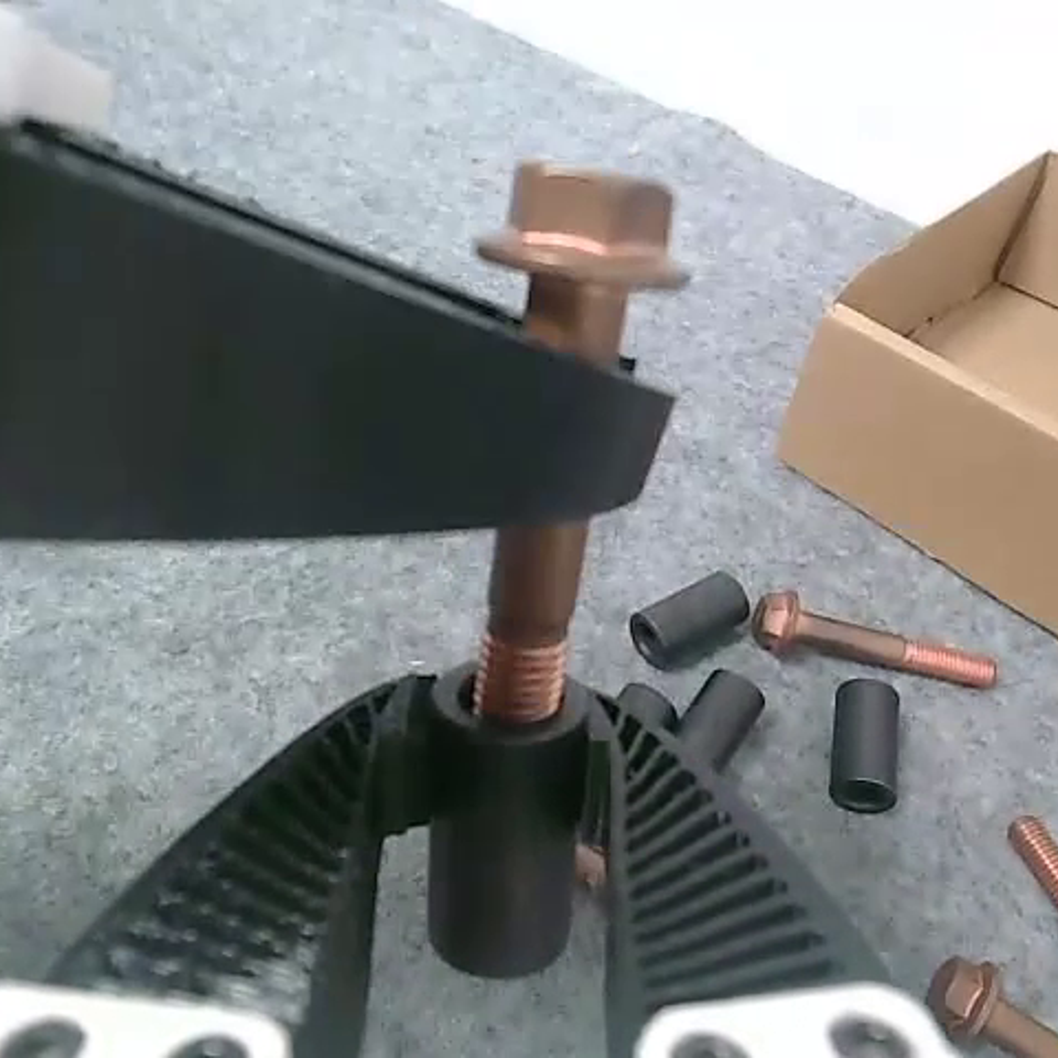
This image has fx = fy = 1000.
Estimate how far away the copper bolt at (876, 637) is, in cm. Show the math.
Physical span ~ 7.3 cm
Opposite edges: (755, 617), (990, 657)
Span in pixels = sqrt((990 - 755)**2 + (657 - 617)**2) = 238 px
Distance = focal length * physical span / span in pixels = 1000 * 7.3 / 238 = 30.7 cm
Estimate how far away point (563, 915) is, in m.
0.134
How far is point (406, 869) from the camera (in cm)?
25.4
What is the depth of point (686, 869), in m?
0.095
